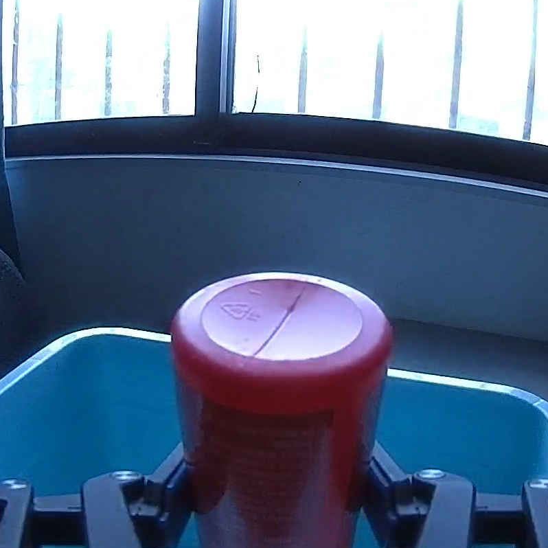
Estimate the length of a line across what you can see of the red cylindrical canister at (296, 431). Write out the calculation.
Physical size: about 3.8 cm
Edges: (182, 431), (373, 431)
Apparent size = 373 - 182 = 191 px
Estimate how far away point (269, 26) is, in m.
0.842
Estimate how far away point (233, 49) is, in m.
0.862
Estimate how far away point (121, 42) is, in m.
0.893
